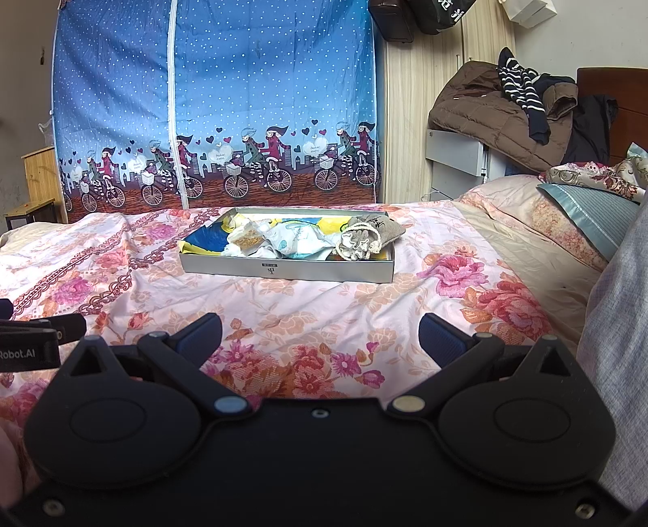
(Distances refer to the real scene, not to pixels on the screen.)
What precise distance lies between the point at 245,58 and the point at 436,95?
74.7 centimetres

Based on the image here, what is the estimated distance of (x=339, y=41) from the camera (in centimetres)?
90.1

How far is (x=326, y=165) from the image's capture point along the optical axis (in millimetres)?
1064

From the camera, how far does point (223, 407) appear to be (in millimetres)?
63

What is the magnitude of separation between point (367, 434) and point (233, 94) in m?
1.140

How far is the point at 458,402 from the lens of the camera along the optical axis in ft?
0.203

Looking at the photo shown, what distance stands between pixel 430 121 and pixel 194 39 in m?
0.973

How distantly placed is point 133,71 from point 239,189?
682 mm

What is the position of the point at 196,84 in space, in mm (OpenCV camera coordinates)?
(-483, -667, 882)

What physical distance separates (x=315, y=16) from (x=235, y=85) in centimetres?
40.9

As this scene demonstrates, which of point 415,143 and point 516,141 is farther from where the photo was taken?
point 415,143

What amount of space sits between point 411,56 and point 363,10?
27.3cm

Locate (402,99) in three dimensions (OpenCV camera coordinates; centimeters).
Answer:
(28.4, -64.4, 101.2)

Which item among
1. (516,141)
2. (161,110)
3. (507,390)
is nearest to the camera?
(507,390)

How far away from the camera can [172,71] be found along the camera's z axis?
844mm

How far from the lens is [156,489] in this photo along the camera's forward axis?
3.7 cm

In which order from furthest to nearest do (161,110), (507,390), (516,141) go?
(161,110), (516,141), (507,390)

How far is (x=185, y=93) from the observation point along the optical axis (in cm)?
88.5

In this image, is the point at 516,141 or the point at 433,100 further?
the point at 433,100

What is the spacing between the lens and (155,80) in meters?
0.844

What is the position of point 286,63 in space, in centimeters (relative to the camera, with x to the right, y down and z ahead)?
(-15.1, -73.6, 90.5)

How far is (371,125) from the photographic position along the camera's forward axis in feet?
3.418
